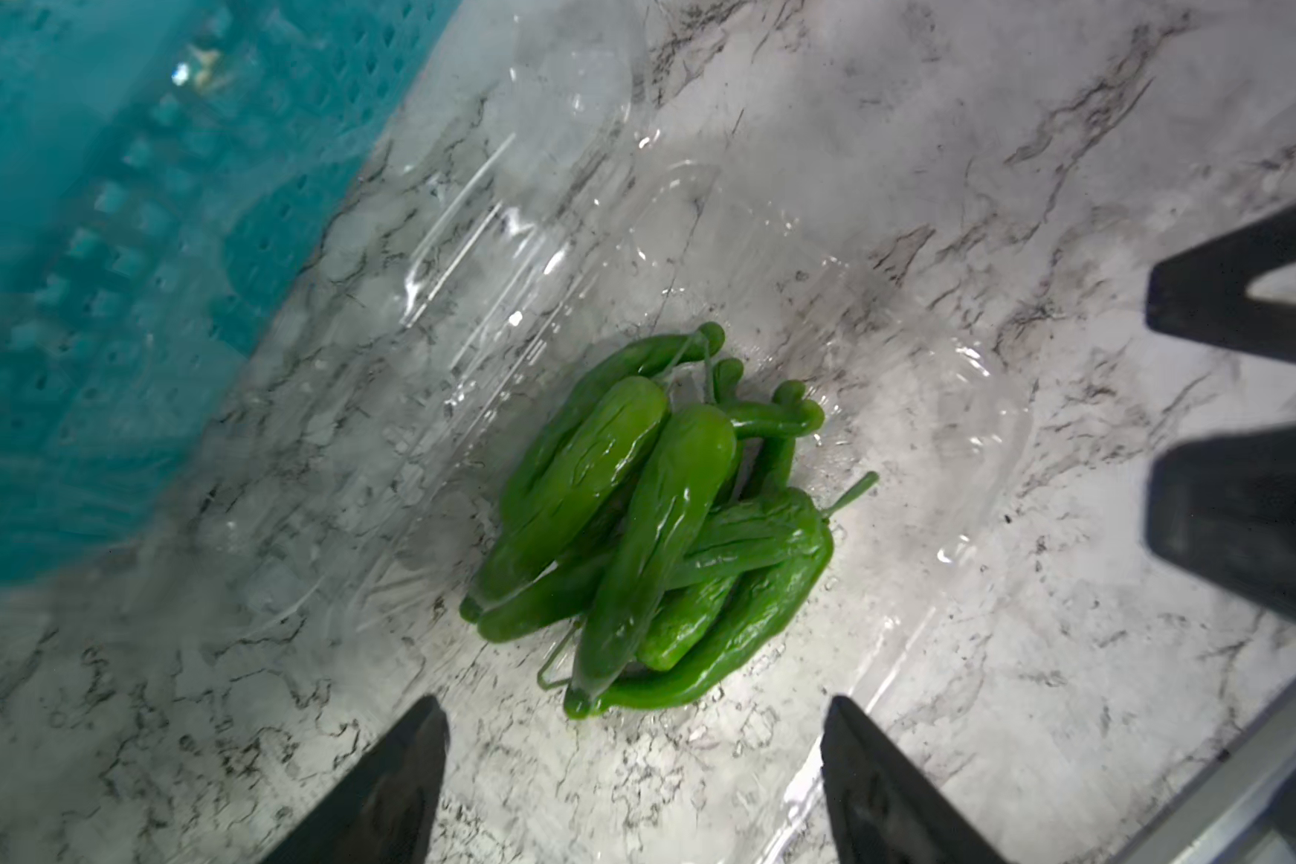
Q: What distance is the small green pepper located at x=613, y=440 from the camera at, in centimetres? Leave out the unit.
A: 14.0
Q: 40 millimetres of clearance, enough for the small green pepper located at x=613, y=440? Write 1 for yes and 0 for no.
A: 1
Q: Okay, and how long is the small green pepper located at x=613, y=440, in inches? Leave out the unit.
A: 3.2
